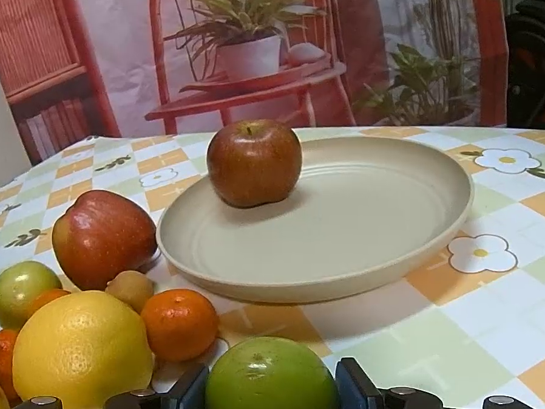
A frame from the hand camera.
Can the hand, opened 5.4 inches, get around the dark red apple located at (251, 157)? yes
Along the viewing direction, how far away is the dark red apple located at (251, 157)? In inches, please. 11.5 inches
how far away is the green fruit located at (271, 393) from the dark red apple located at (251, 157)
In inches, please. 8.1 inches
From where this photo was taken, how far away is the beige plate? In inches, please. 11.4 inches
